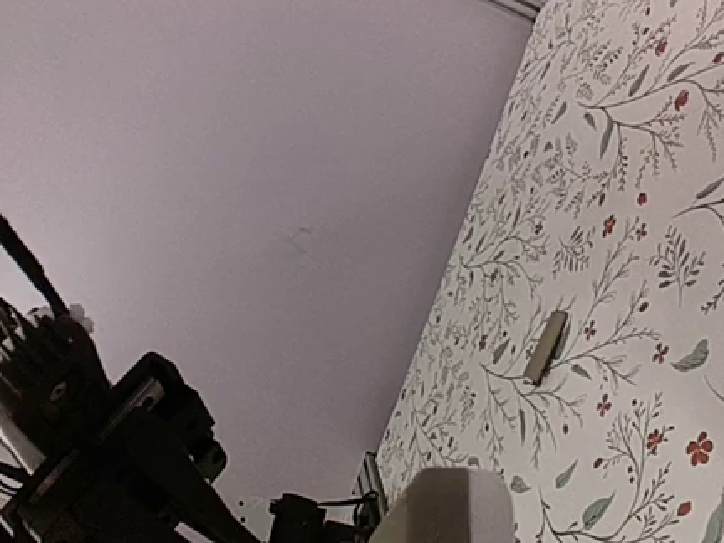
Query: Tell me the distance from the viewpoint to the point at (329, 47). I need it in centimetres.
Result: 78.6 centimetres
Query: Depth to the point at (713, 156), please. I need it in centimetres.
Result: 28.2 centimetres
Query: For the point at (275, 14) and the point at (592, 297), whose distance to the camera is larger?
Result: the point at (275, 14)
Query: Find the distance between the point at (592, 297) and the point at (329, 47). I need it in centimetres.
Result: 57.4 centimetres
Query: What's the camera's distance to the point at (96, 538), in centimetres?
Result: 20.6 centimetres
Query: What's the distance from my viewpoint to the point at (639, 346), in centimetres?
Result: 30.4 centimetres
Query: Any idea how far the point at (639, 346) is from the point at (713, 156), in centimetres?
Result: 12.0 centimetres
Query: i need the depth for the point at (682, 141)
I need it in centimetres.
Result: 31.8 centimetres
